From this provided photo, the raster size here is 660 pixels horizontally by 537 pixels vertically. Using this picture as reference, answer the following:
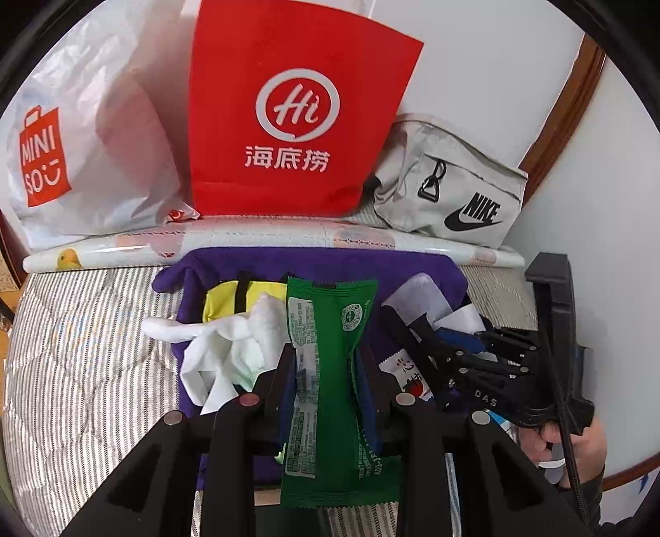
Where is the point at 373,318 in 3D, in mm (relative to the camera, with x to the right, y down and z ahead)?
(52, 35, 273)

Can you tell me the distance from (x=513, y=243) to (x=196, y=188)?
75.2cm

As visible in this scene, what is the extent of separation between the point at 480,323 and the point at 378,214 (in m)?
0.226

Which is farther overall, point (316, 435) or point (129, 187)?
point (129, 187)

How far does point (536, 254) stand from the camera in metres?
0.498

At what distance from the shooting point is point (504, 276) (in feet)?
1.417

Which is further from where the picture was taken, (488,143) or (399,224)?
(488,143)

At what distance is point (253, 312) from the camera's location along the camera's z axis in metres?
0.159

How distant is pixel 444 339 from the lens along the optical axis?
23.0cm

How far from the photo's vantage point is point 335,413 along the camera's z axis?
0.101 metres

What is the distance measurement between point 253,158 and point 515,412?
1.102 feet

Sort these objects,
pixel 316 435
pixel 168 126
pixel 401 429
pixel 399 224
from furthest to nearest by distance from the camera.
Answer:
pixel 399 224 → pixel 168 126 → pixel 316 435 → pixel 401 429

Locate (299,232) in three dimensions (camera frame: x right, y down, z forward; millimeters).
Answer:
(-29, -59, 272)

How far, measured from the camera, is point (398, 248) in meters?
0.310

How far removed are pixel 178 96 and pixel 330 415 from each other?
0.323m

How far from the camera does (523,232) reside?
1.735 ft

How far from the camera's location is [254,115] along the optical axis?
0.673 feet

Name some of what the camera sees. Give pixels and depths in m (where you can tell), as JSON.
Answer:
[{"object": "red paper bag", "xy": [297, 111], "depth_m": 0.211}, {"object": "green packet", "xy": [330, 392], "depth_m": 0.107}, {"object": "white plastic bag", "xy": [90, 136]}, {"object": "striped bed", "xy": [83, 371]}]
